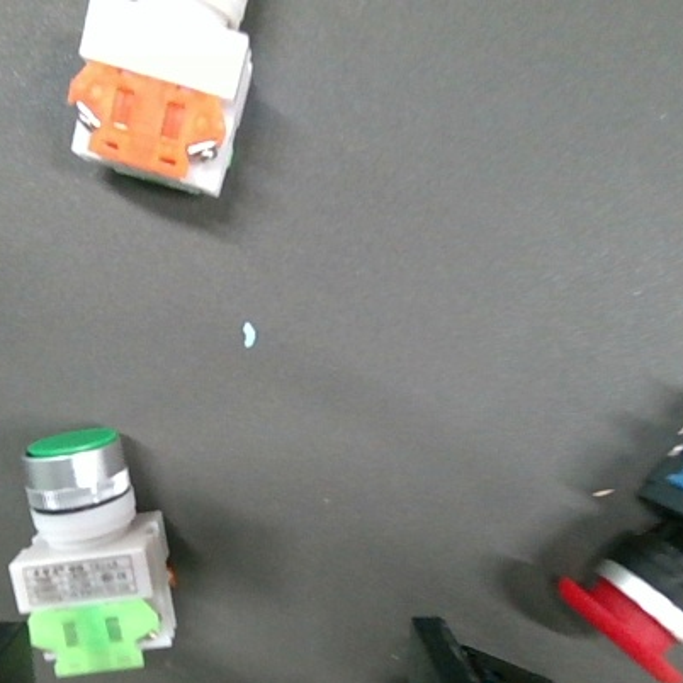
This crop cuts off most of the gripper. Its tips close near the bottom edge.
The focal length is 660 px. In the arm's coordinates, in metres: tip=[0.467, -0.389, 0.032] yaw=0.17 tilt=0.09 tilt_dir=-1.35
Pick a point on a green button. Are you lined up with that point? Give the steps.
Green button: at (87, 440)
Where the gripper would land: (231, 593)
Gap right in the image ≈ -0.036 m
Gap up in the image ≈ 0.053 m
Image right, in the arm's axes = (cos(yaw), sin(yaw)) = (cos(0.17), sin(0.17)) = (0.986, 0.169)
Image up, in the arm's axes = (-sin(yaw), cos(yaw)) = (-0.169, 0.986)
Move = gap right × image right + gap up × image up = -0.036 × (0.986, 0.169) + 0.053 × (-0.169, 0.986) = (-0.044, 0.046) m
Goal = tip + move = (0.467, -0.389) + (-0.044, 0.046) = (0.423, -0.343) m
Length of the move = √((-0.044)² + 0.046²) = 0.064 m
Lined up (within 0.02 m)? 0.064 ≥ 0.02, so no
